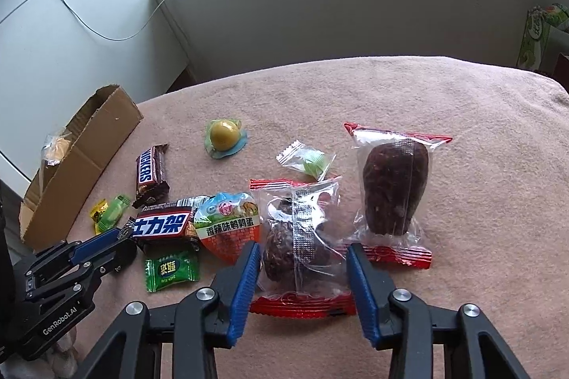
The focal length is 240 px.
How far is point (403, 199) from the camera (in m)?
0.10
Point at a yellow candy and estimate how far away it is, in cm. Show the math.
Position in the image: (224, 135)
Opposite edges: (210, 141), (238, 127)
Span in the image = sqrt((238 - 210)^2 + (141 - 127)^2) = 31 px
True span ≈ 2.5 cm
Distance = focal length * true span / span in the image = 240 * 2.5 / 31 = 19.4 cm
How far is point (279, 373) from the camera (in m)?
0.10
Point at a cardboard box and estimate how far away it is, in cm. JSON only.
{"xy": [104, 123], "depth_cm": 22.8}
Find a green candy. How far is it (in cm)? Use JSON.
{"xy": [178, 267], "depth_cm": 14.1}
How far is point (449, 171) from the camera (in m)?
0.14
